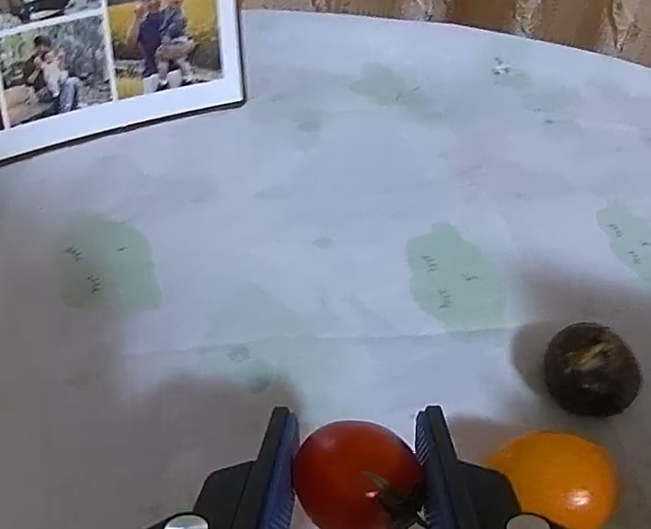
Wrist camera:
[request] Tell me the distance from the viewpoint to pixel [248, 70].
[reply] 37.5 centimeters
[request] Taking 8.9 centimeters as the threshold, is pixel [12, 427] beyond it from the camera? Write 1 for yes and 0 for no.
[reply] 1
[request] For this image, is pixel [604, 458] less than 30 centimeters away from the camera? Write 1 for yes and 0 for no.
[reply] 1
